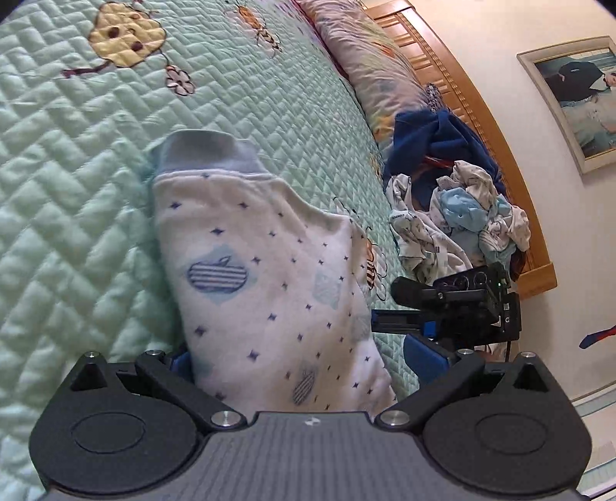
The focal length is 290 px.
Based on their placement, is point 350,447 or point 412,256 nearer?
point 350,447

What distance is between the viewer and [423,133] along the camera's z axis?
659 millimetres

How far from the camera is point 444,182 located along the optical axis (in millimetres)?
656

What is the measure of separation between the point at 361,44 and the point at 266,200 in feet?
3.095

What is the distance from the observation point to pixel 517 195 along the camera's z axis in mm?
1017

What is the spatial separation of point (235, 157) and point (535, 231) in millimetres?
1355

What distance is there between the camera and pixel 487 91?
106.4 cm

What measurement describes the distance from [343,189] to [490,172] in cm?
60.2

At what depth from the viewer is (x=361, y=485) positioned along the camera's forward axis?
40 mm

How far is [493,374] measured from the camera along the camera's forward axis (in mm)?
77

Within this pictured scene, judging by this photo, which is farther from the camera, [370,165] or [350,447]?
[370,165]

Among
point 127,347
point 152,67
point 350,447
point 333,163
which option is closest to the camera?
point 350,447

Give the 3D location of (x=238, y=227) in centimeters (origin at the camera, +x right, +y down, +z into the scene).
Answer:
(-3.2, -1.7, 12.2)

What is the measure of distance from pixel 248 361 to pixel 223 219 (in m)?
0.060

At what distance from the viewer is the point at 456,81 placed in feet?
3.481

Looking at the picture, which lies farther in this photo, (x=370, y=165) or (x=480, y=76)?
(x=480, y=76)

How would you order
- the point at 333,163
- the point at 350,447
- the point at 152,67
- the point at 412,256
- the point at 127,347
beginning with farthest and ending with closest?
1. the point at 412,256
2. the point at 333,163
3. the point at 152,67
4. the point at 127,347
5. the point at 350,447

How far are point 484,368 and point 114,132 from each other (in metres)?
0.196

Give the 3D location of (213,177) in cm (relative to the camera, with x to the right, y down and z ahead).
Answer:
(-4.2, -3.8, 11.5)

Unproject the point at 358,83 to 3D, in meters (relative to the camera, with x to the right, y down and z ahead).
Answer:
(0.145, -0.567, 0.753)

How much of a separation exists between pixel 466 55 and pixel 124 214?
5.685ft

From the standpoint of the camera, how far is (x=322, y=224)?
206 mm

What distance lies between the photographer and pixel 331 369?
16.4cm
